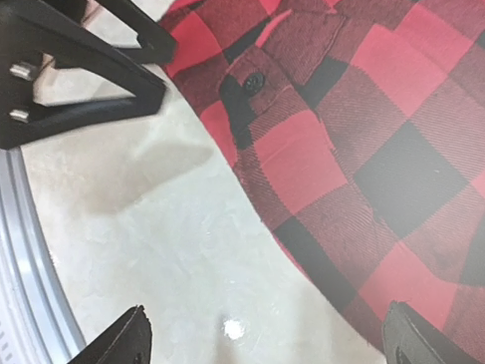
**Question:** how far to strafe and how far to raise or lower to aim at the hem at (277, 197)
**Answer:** 5 mm right, 10 mm up

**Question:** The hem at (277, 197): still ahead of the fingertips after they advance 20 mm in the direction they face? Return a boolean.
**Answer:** true

